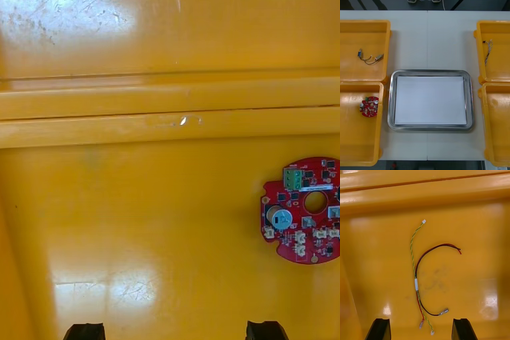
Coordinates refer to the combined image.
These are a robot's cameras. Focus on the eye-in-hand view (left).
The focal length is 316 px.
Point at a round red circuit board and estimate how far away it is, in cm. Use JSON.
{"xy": [316, 210], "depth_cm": 26.1}
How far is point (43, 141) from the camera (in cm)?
17.4
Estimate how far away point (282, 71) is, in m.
0.227
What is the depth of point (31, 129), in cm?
17.1
